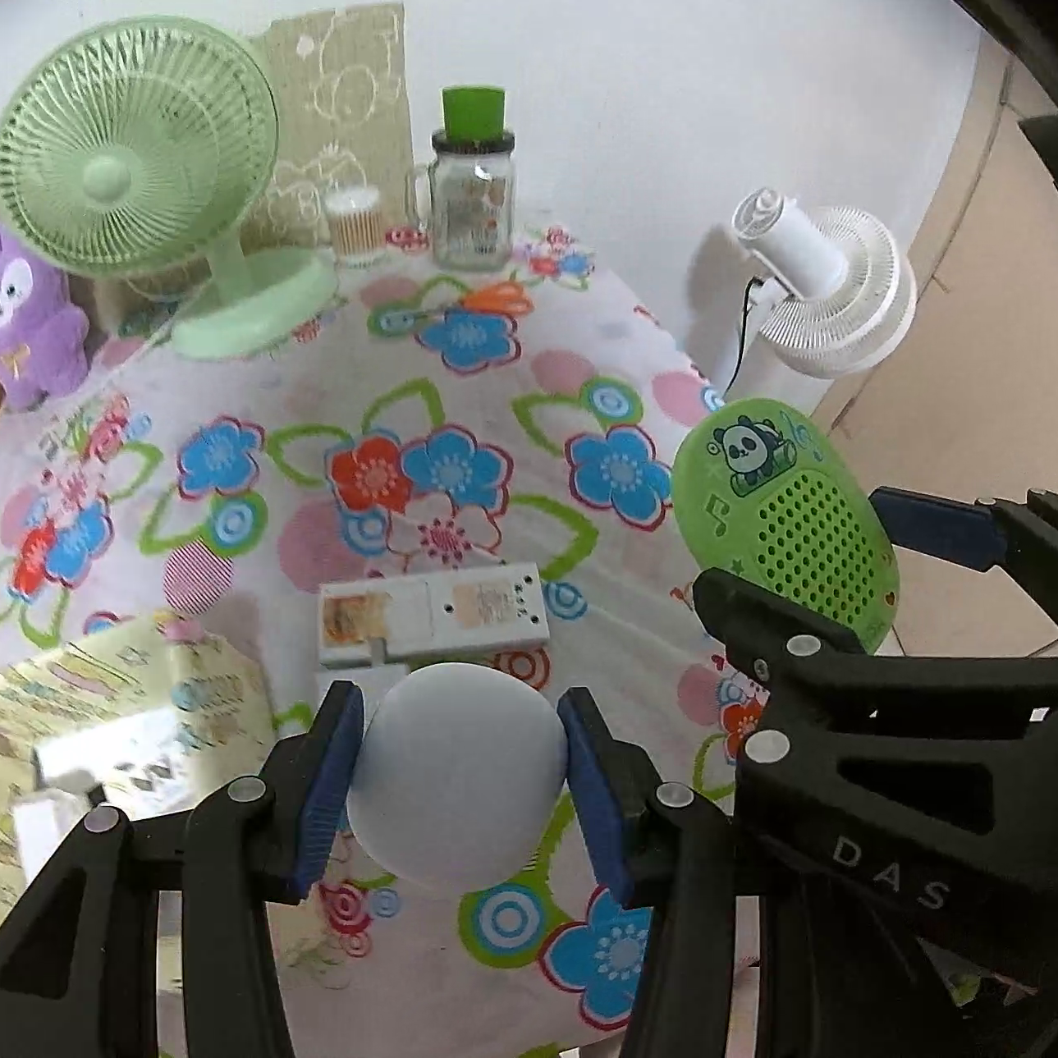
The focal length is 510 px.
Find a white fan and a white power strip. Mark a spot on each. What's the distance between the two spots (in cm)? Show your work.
White fan: pixel (835, 307), depth ≈ 46.3 cm
White power strip: pixel (471, 611), depth ≈ 26.4 cm
Gap across the image ≈ 61.9 cm
Depth gap = 46.3 − 26.4 = 19.9 cm
Straight-line distance = √(gap across the image² + depth gap²) = √(61.9² + 19.9²) = 65.0 cm
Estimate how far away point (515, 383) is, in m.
0.363
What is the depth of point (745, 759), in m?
0.061
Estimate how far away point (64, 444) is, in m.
0.363
